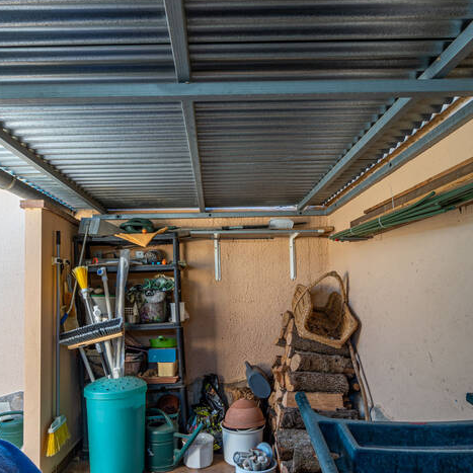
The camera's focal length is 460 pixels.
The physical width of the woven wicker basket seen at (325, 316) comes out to 1.2 ft.
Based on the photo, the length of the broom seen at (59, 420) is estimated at 4.3 ft.
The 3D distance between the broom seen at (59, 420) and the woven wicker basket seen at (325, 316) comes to 5.9 ft.
